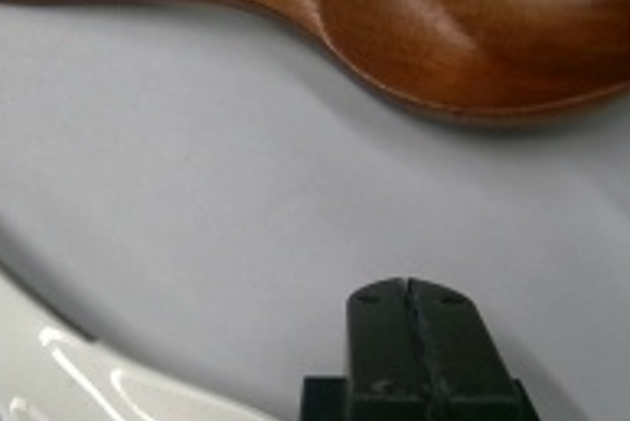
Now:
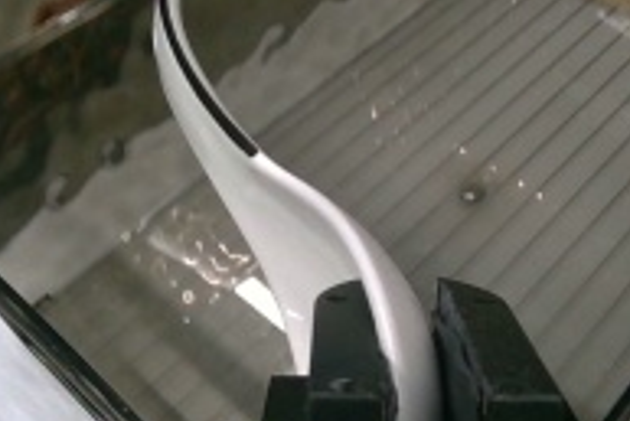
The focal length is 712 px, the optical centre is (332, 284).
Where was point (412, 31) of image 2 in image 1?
out of view
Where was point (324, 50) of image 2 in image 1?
out of view
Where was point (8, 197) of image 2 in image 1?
out of view
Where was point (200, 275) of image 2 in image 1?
out of view
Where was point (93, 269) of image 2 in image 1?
out of view
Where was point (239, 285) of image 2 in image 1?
out of view
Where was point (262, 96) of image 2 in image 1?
out of view
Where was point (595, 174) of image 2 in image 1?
out of view
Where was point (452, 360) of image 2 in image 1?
on the gripper
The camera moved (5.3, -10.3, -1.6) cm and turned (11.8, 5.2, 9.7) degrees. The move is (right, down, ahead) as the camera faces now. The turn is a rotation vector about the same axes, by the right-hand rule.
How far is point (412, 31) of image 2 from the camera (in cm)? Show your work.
Match in image 1: out of view, so can't triangulate
Depth by eye ~ 27.8 cm
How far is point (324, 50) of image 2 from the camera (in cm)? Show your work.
Match in image 1: out of view, so can't triangulate
Depth by eye ~ 25.4 cm
